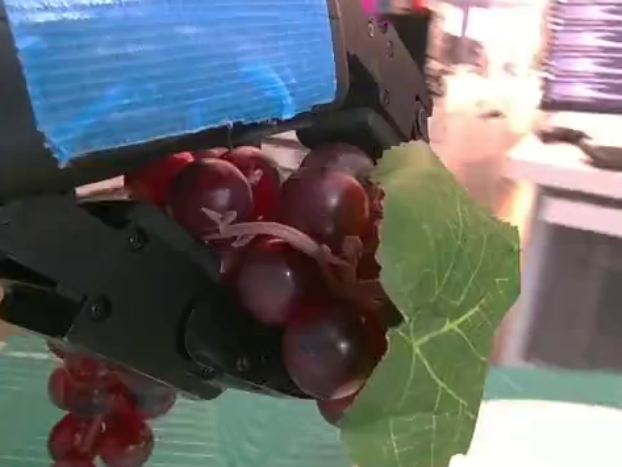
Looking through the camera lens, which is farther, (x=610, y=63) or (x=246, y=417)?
(x=610, y=63)

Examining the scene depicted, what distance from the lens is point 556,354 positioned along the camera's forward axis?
1405mm

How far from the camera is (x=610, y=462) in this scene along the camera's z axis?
29.7 cm

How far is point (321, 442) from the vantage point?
35.8 centimetres

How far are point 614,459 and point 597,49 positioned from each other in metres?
1.068

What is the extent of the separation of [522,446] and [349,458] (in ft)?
0.362

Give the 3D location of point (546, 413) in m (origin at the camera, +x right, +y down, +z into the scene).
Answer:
(0.141, 0.108, 0.304)

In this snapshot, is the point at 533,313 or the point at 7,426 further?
the point at 533,313

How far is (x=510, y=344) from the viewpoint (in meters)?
1.460

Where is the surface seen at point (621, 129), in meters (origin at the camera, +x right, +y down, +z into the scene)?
(0.808, -0.270, 1.280)

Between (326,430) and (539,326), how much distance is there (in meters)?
1.227

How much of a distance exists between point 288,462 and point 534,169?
1107mm

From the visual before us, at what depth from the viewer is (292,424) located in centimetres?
37.4

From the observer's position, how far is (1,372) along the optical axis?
40.2 centimetres

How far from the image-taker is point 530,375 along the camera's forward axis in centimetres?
40.5

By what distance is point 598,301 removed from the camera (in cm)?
133.3

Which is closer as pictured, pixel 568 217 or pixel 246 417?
pixel 246 417
